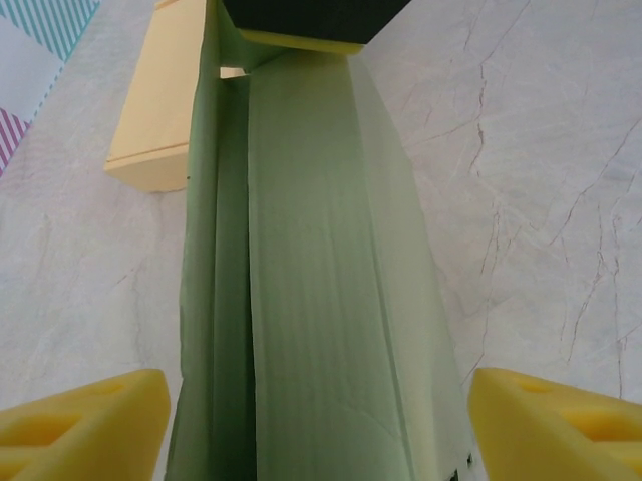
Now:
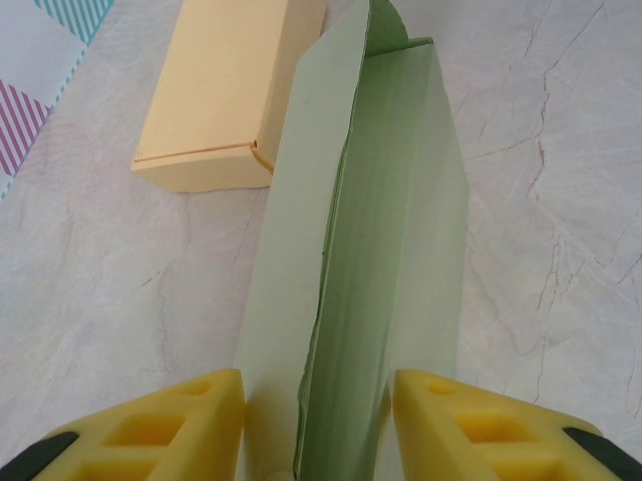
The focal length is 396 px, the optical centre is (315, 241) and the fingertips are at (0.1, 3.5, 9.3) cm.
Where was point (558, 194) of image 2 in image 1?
[496, 169]
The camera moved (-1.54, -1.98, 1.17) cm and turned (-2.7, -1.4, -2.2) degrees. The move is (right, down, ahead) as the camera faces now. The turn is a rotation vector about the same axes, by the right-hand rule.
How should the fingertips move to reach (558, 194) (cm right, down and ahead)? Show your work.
Same point in image 1: (496, 169)
Lens distortion: small
Corrected for the turn = (496, 169) rotated by (2.7, 1.4, 2.2) degrees = (513, 156)
Parallax in x = 513 - 558 = -45 px
Pixels from centre = 513 - 315 = 198 px
Depth = (focal length * move right - pixels from centre * move ahead) / parallax = (396 * (-1.54) - 198 * 1.17) / (-45) = (-609.84 - 231.66) / (-45) = -841.5 / (-45) = 18.7 cm
Right of the camera = (x - centre x) * depth / focal length = (558 - 315) * 18.7 / 396 = 11.5 cm
Down from the camera = (y - centre y) * depth / focal length = (194 - 241) * 18.7 / 396 = -2.2 cm
Offset = (right, down, depth) - fingertips = (11.5, -2.2, 18.7) - (0.1, 3.5, 9.3) = (11.4, -5.7, 9.4) cm
Is that point where the fingertips would close? no
